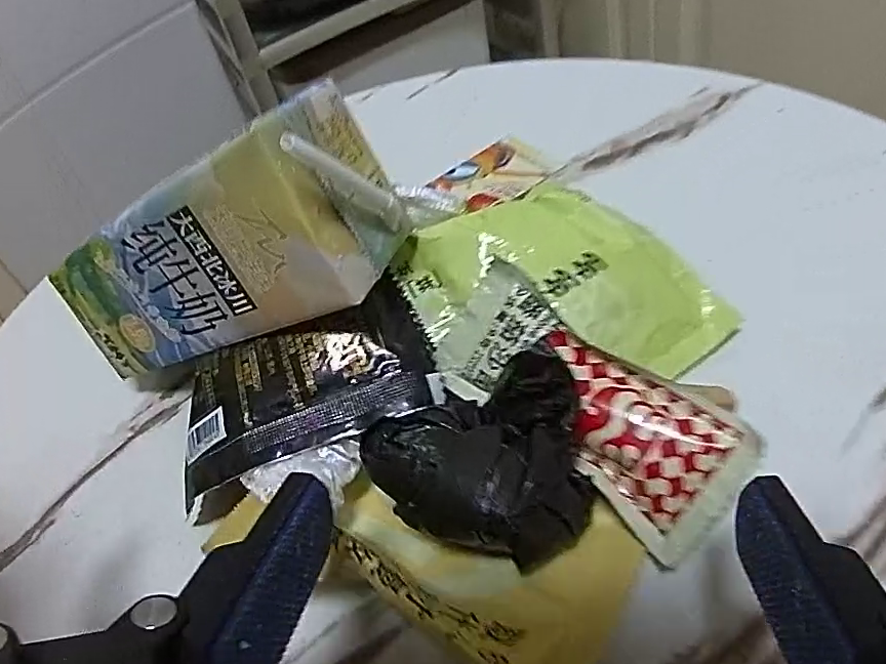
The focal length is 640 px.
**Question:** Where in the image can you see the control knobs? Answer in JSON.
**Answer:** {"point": null}

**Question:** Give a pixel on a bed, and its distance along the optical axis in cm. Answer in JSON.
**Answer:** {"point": null, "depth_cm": null}

**Question:** Find a yellow packet. Give the pixel, then the depth in cm. Answer in JSON.
**Answer:** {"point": [526, 614], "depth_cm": 13.4}

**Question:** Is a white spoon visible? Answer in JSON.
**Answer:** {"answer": false}

**Question:** Where in the image can you see the red-and-white checked sachet? Answer in JSON.
**Answer:** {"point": [657, 440]}

**Question:** Locate the straw and estimate the distance from the camera (cm). Answer in JSON.
**Answer:** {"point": [346, 187], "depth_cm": 14.3}

